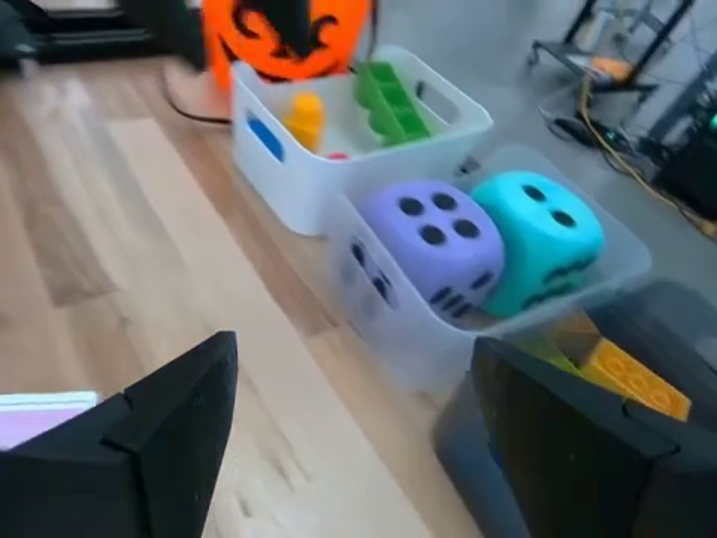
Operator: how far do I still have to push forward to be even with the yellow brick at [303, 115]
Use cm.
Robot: about 32.8 cm
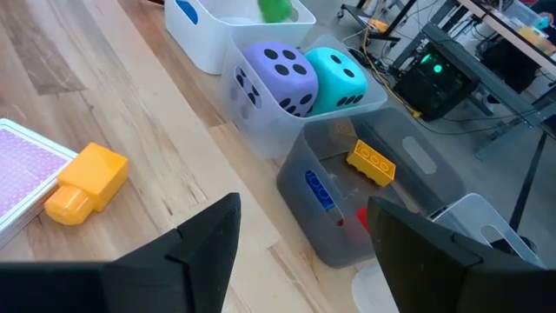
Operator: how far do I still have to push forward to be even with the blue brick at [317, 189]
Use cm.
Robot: about 13.8 cm
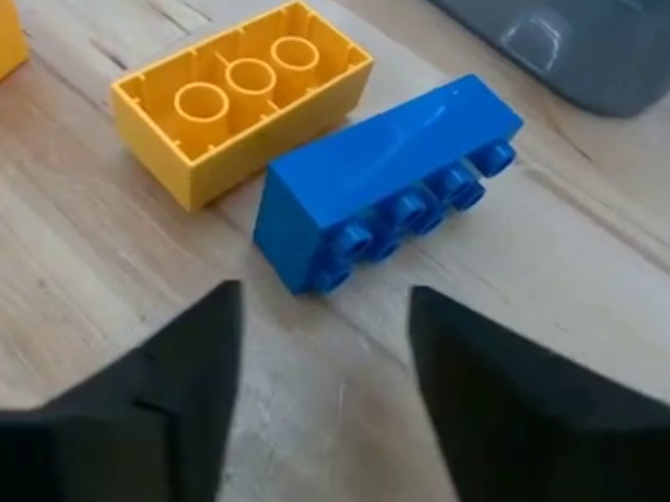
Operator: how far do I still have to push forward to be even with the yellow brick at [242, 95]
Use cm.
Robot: about 4.1 cm
